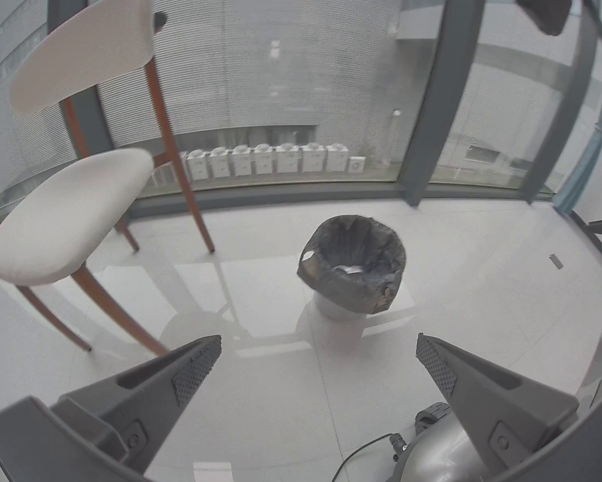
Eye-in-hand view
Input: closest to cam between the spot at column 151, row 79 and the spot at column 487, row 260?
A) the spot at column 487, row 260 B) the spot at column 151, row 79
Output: B) the spot at column 151, row 79
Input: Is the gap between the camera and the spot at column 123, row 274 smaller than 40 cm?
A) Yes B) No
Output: B) No
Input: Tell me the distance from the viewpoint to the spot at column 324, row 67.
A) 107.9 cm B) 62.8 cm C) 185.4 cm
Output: B) 62.8 cm
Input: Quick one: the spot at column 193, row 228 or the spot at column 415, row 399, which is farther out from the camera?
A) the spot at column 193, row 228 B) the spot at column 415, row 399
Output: A) the spot at column 193, row 228
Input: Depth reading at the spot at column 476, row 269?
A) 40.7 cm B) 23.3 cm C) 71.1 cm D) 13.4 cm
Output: C) 71.1 cm
